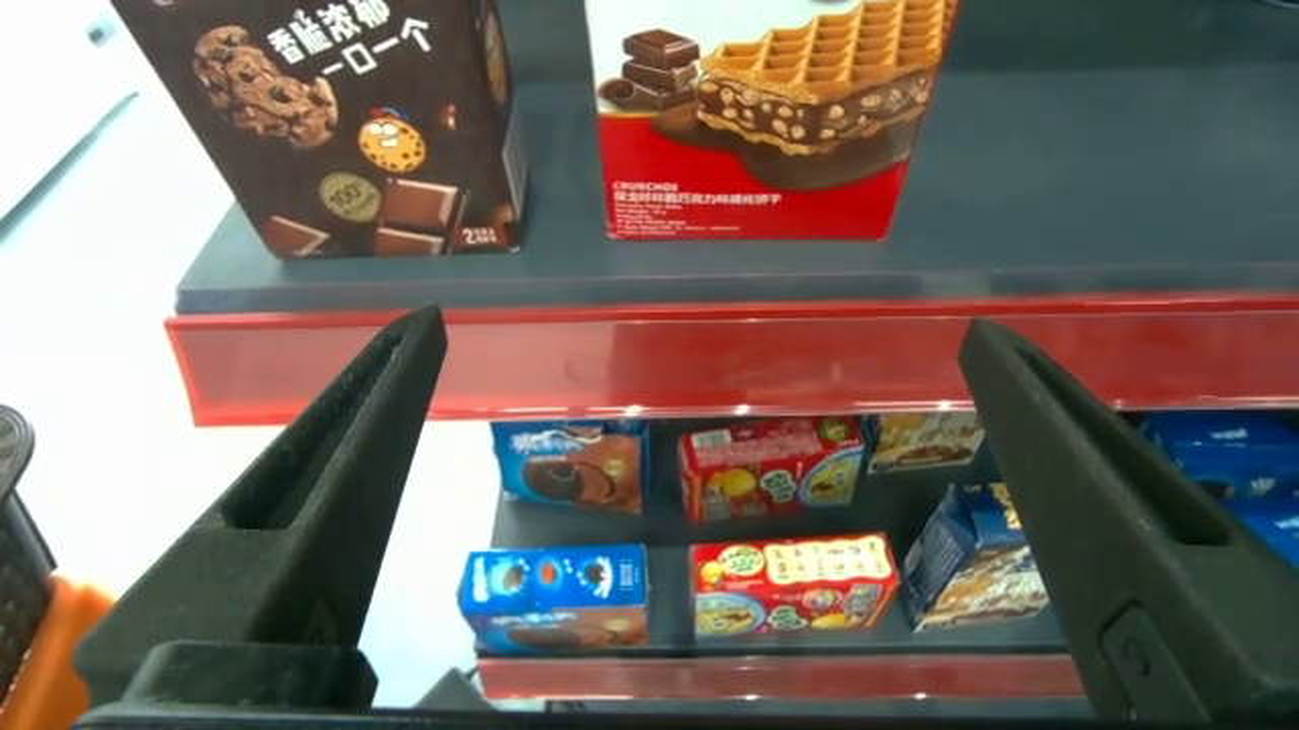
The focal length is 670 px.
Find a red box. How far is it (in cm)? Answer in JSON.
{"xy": [764, 467], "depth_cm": 52.1}
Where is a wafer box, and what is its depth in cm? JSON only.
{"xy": [764, 94], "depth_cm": 17.8}
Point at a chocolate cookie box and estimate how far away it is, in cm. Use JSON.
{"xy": [346, 94], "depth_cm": 17.4}
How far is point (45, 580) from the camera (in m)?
0.278
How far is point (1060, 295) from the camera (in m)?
0.211
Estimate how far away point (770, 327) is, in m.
0.206
